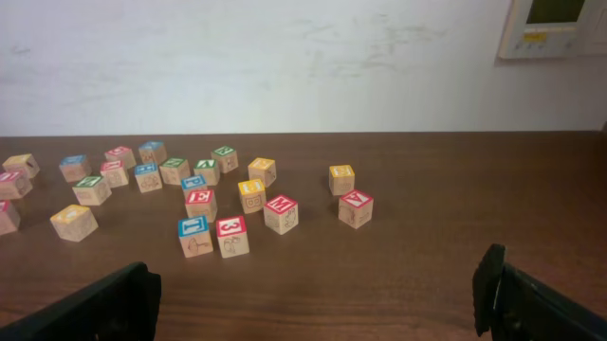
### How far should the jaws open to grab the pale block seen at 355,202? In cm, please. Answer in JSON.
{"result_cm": 4.0}

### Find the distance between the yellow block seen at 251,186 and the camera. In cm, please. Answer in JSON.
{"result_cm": 40.2}

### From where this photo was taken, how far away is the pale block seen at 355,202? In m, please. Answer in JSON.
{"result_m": 0.365}

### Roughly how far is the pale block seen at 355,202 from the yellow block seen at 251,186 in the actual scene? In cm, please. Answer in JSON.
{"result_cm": 13.5}

